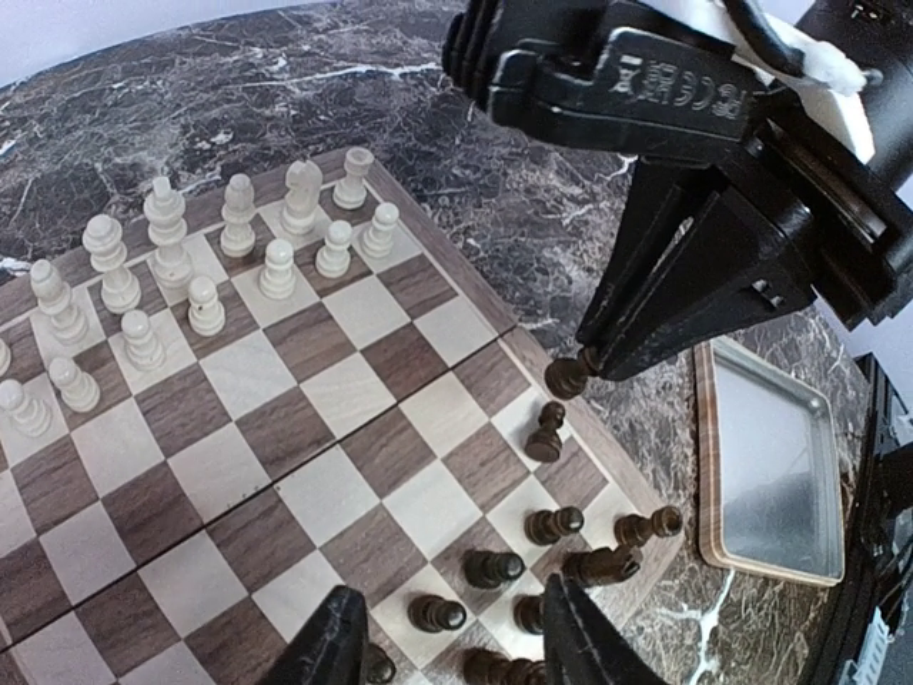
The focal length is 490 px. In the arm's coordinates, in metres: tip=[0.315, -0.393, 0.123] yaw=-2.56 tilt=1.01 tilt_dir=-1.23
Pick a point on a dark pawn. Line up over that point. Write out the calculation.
Dark pawn: pixel (490, 570)
Where the gripper would land: (373, 606)
Offset right in the picture ≈ 0.038 m
Offset up in the picture ≈ 0.014 m
Picture right, in the arm's axes = (cos(yaw), sin(yaw)) = (cos(-2.56), sin(-2.56)) = (-0.836, -0.549)
Picture up, in the arm's axes = (-sin(yaw), cos(yaw)) = (0.549, -0.836)
Move = offset right · picture right + offset up · picture up = 0.038 · (-0.836, -0.549) + 0.014 · (0.549, -0.836) = (-0.024, -0.033) m
Goal = tip + move = (0.315, -0.393) + (-0.024, -0.033) = (0.291, -0.426) m
Length of the move = √((-0.024)² + (-0.033)²) = 0.041 m
Lined up already (within 0.02 m)? 0.041 ≥ 0.02, so no
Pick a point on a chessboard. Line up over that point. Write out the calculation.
Chessboard: pixel (311, 448)
Where the gripper would land: (373, 606)
Offset right in the picture ≈ -0.027 m
Offset up in the picture ≈ 0.059 m
Picture right, in the arm's axes = (cos(yaw), sin(yaw)) = (cos(-2.56), sin(-2.56)) = (-0.836, -0.549)
Picture up, in the arm's axes = (-sin(yaw), cos(yaw)) = (0.549, -0.836)
Move = offset right · picture right + offset up · picture up = -0.027 · (-0.836, -0.549) + 0.059 · (0.549, -0.836) = (0.055, -0.035) m
Goal = tip + move = (0.315, -0.393) + (0.055, -0.035) = (0.370, -0.428) m
Length of the move = √(0.055² + (-0.035)²) = 0.065 m
Lined up already (within 0.02 m)? 0.065 ≥ 0.02, so no
